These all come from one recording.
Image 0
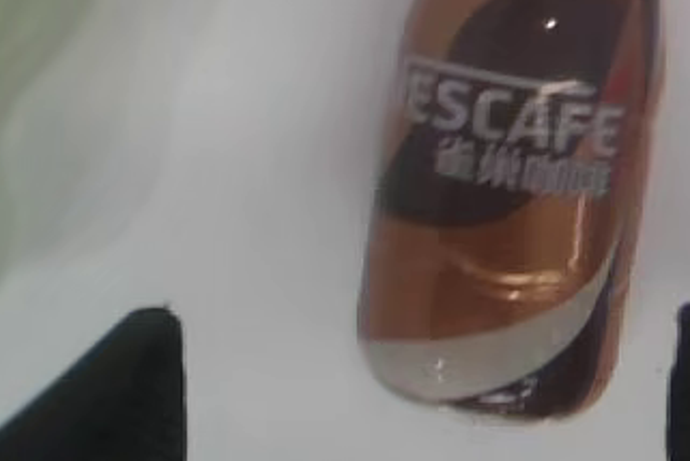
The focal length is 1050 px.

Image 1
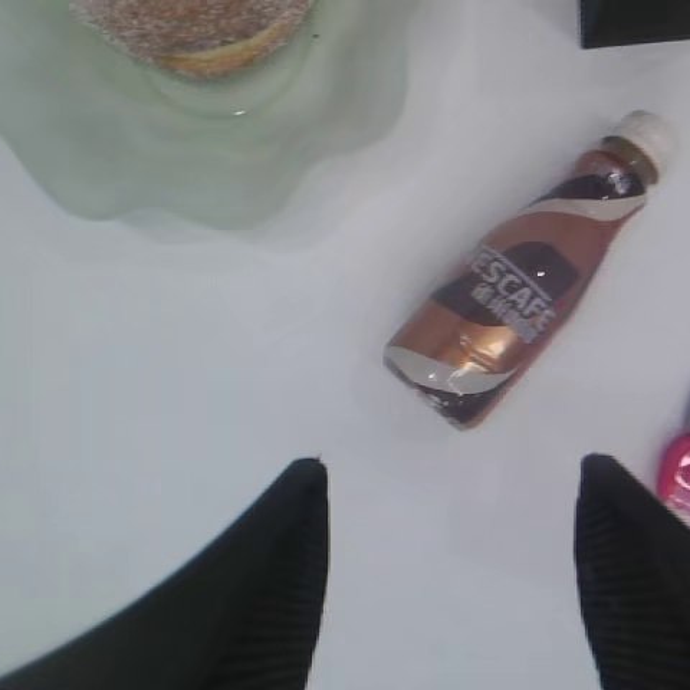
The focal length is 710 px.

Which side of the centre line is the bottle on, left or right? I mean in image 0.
right
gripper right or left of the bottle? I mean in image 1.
left
